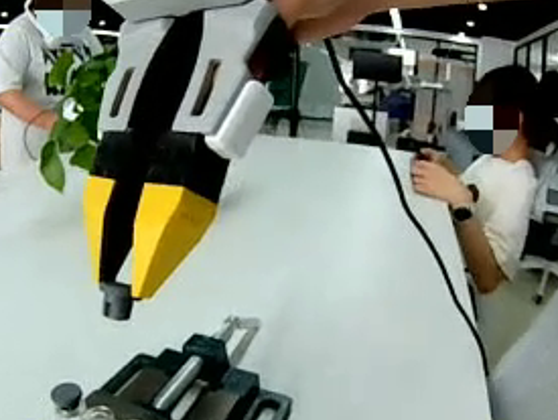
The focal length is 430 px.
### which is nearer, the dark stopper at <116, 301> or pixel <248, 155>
The dark stopper at <116, 301>.

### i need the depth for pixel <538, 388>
27.1 cm.

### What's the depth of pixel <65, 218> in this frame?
70.4 cm.

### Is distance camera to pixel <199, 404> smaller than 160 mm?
No.

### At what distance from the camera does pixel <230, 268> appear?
54.8 cm.

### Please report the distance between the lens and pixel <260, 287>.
50.3 cm.

